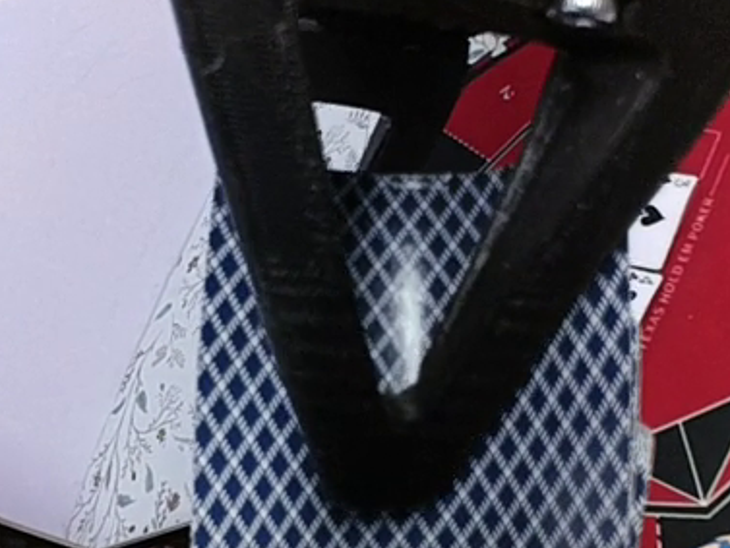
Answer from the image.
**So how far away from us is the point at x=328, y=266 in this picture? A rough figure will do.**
Approximately 63 millimetres

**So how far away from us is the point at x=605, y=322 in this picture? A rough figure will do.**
Approximately 73 millimetres

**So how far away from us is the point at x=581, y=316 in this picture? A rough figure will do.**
Approximately 74 millimetres

